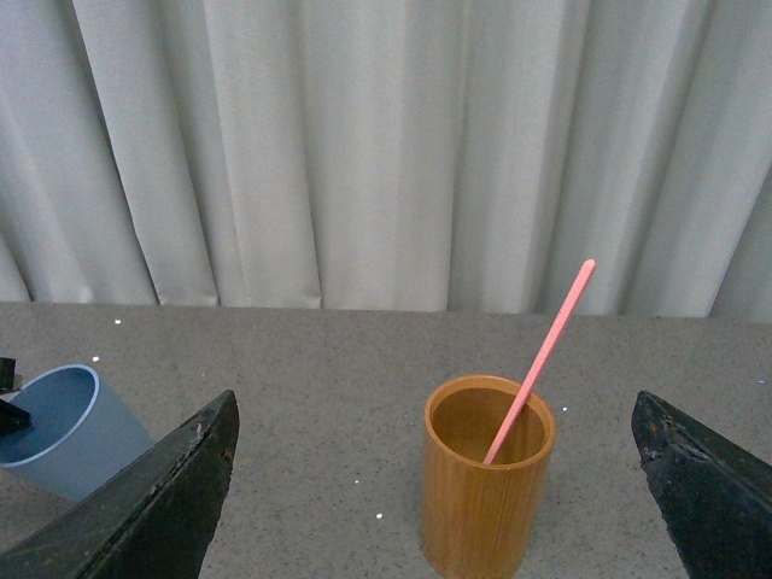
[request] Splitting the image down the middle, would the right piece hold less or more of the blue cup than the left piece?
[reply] less
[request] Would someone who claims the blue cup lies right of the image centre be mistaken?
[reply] yes
